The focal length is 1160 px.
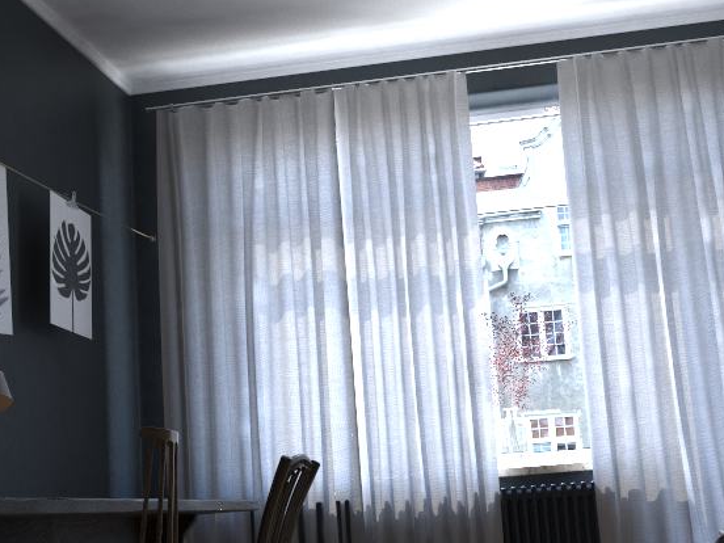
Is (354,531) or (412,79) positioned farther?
(412,79)

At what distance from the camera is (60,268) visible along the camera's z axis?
4.94 metres

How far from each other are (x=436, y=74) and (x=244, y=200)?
1.13m

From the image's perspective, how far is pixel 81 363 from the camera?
17.4 feet

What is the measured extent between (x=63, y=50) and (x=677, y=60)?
2.89 m

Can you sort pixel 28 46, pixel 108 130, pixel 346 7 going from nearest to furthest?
pixel 28 46 → pixel 346 7 → pixel 108 130

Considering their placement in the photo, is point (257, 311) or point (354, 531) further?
point (257, 311)

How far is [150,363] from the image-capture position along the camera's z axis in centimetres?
595

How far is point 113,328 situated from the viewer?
5.70 m

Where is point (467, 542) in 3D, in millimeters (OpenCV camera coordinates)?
(485, 1245, 5283)

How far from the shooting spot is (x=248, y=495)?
5.57 m

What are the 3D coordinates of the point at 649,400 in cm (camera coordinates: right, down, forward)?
(132, 59, 526)

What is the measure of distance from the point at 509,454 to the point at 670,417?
0.79 meters

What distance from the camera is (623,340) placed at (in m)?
5.34

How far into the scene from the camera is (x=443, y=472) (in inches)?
212

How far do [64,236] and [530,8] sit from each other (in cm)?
242

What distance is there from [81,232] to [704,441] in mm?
2936

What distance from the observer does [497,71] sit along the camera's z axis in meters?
5.90

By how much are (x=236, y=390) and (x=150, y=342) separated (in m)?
0.61

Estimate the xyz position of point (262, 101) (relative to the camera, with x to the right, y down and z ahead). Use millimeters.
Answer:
(-495, -850, 5907)

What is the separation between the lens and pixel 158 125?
5.98 m

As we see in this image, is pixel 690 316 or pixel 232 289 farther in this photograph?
pixel 232 289

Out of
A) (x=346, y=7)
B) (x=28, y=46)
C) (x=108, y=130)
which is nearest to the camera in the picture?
(x=28, y=46)
